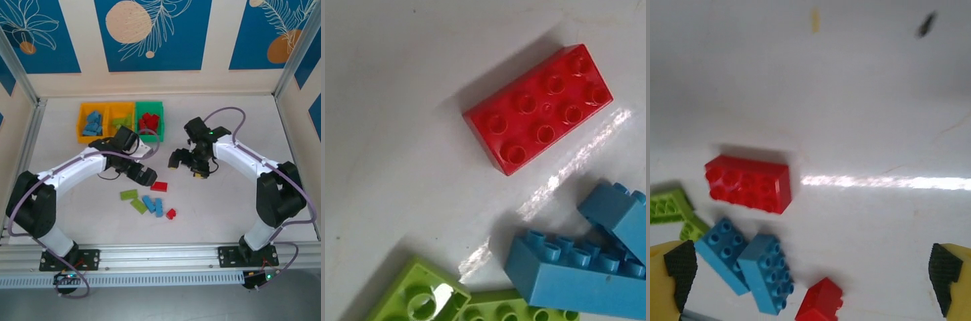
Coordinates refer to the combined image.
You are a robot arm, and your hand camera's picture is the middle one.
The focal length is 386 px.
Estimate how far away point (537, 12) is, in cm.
19.1
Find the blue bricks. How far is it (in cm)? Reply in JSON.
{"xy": [581, 273], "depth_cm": 16.8}
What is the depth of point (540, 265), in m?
0.163
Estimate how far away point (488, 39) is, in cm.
18.5
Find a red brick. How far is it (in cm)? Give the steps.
Position in the image: (539, 108)
Endpoints: (483, 146), (598, 70)
Apparent size = √((598 - 483)² + (146 - 70)²) = 138 px
Physical size ≈ 6.5 cm
Depth = focal length · physical size / apparent size = 386 · 6.5 / 138 = 18.2 cm
